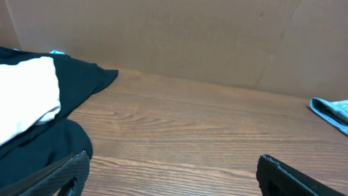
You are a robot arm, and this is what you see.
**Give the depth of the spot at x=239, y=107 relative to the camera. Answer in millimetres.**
Estimated at 519 millimetres.

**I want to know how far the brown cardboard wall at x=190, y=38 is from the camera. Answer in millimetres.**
Looks like 540 millimetres.

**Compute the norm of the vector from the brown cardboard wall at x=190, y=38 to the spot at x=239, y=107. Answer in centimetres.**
roughly 25.6 centimetres

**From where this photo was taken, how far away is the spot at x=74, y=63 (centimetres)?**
Maybe 46.8 centimetres.

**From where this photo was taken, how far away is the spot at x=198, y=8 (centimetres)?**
I'd estimate 49.2 centimetres.

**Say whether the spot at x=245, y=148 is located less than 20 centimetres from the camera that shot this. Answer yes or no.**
no

